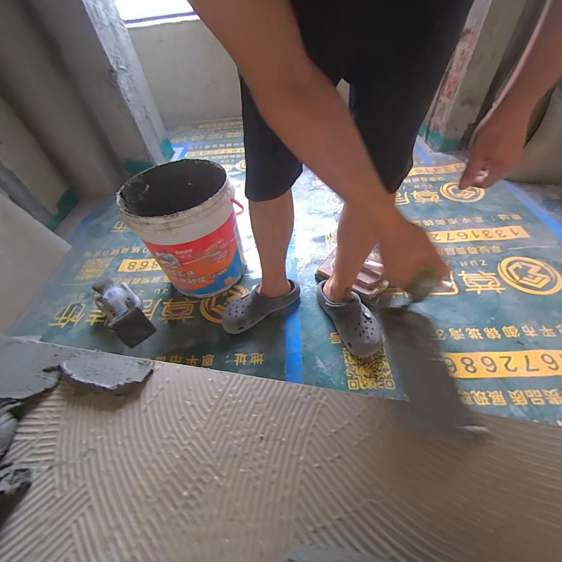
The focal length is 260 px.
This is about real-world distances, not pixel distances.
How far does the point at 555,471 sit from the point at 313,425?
23.8 centimetres

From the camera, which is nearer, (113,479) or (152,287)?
(113,479)

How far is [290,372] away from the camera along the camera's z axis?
2.276 ft

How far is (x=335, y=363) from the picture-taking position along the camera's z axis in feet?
2.315

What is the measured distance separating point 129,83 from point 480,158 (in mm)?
1632

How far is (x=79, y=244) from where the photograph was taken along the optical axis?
1.119 meters

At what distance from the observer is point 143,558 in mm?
242

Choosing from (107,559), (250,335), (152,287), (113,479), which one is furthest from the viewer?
(152,287)

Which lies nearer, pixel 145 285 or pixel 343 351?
pixel 343 351

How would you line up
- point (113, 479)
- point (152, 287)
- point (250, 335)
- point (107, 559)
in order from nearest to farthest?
point (107, 559) < point (113, 479) < point (250, 335) < point (152, 287)

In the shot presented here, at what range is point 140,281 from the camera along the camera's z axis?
96.5 cm

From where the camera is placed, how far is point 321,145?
0.347 m

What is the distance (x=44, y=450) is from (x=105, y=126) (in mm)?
1591

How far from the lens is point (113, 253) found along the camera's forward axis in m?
1.073

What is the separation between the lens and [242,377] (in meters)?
0.346

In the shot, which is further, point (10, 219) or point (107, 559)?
point (10, 219)

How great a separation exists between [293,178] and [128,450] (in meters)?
0.549

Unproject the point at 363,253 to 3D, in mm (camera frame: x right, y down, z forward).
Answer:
(208, -69, 657)

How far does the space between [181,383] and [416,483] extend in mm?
290

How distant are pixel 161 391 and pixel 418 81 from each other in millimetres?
563

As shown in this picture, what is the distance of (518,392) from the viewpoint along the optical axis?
0.625 m

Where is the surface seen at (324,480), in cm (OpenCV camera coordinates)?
(4.5, 20.6, 26.9)

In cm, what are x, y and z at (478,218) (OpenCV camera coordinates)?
(78.2, -24.6, 103.2)
